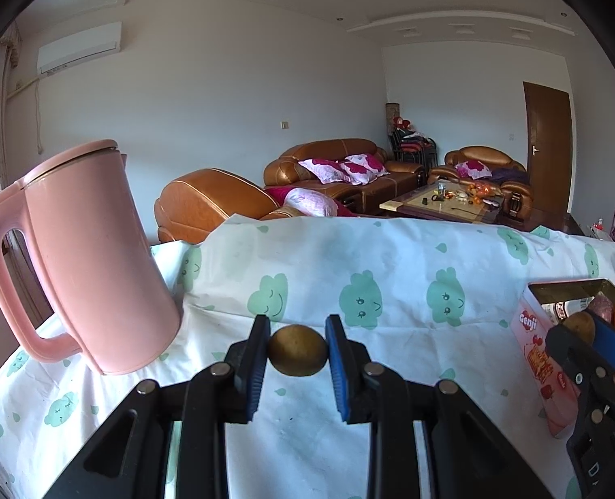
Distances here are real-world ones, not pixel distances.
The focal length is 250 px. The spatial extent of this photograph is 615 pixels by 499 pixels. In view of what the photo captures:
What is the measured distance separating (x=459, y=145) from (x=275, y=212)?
3903 mm

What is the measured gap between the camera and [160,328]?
0.698 ft

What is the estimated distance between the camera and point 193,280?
281 mm

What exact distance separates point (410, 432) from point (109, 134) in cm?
233.2

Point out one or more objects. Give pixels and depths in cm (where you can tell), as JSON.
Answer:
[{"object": "box", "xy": [539, 347]}, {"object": "pink kettle", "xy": [90, 258], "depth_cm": 14.5}, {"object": "cloud-print tablecloth", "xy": [385, 266], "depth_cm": 25.9}, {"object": "small yellow-brown round fruit", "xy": [298, 355], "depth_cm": 9.8}]

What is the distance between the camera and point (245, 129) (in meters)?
2.295

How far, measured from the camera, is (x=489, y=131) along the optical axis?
2.889m

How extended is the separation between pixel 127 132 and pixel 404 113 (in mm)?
4306

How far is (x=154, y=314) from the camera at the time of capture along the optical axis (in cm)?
20.9

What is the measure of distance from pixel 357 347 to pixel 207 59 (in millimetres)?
2718

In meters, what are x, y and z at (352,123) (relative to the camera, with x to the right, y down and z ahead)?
(0.688, -1.906, 3.369)

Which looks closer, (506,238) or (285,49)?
(506,238)

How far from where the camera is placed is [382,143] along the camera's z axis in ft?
13.055

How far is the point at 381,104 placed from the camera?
379.9 centimetres

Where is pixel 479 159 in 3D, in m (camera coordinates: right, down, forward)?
(2.602, -1.378, 2.903)

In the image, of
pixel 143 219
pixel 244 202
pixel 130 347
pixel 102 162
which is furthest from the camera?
pixel 143 219

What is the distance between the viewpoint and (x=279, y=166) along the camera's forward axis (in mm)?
2458

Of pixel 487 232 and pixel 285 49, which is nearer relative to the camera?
pixel 487 232
